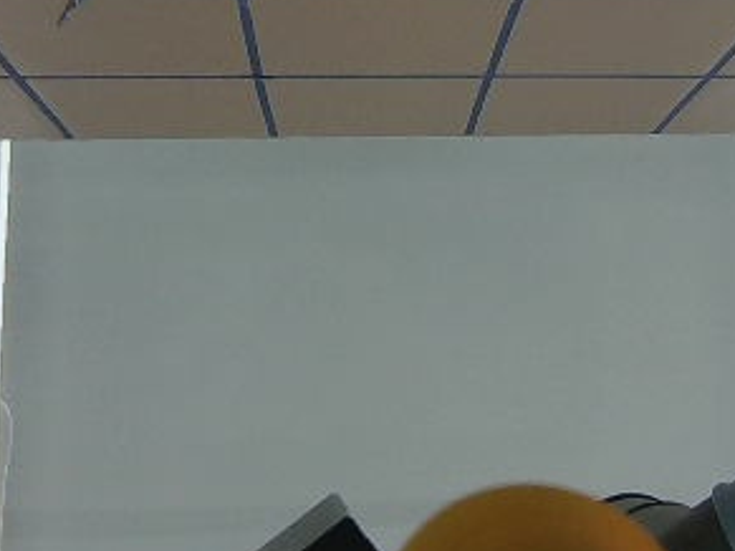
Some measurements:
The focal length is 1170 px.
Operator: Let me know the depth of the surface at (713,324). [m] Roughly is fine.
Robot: around 2.5 metres
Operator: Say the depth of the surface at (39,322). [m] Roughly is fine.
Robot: around 2.6 metres
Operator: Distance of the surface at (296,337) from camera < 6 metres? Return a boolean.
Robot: true
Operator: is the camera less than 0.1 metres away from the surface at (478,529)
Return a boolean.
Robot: false
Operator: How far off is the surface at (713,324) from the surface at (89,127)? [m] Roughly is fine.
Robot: around 1.6 metres
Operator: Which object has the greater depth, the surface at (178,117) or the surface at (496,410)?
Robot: the surface at (496,410)
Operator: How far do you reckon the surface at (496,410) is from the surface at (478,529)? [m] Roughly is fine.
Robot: around 2.4 metres
